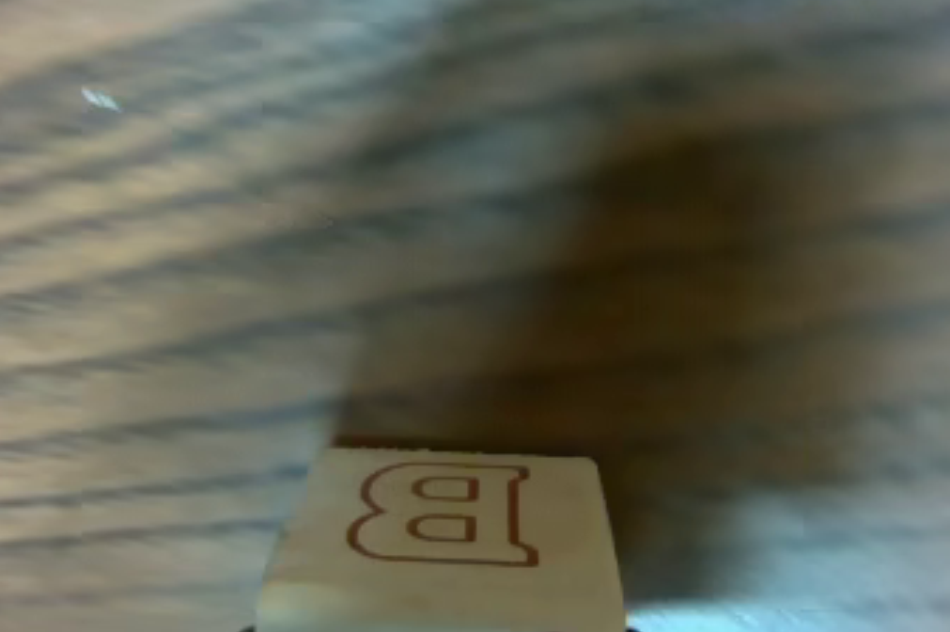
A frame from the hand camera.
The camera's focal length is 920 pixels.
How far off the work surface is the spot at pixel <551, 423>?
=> Relative to the work surface, the height of the spot at pixel <551, 423> is 0.0 in.
